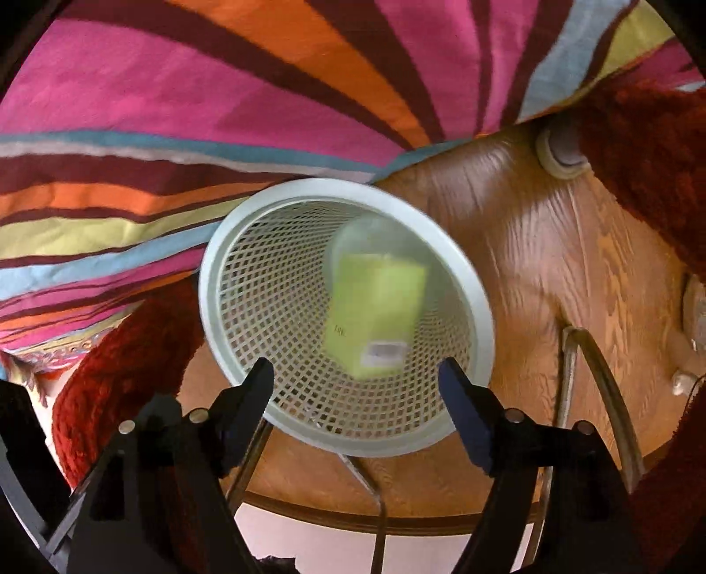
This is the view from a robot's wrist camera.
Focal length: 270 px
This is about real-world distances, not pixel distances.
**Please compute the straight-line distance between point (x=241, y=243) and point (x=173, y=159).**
13.9cm

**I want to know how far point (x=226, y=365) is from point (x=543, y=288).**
42.4cm

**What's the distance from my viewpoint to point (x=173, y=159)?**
7.2cm

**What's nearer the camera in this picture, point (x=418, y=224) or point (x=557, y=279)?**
Point (x=418, y=224)

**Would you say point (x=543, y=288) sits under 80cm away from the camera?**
Yes

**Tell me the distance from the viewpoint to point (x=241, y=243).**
20.7cm

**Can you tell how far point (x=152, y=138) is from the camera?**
5.5cm

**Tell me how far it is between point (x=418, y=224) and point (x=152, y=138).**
13.2cm

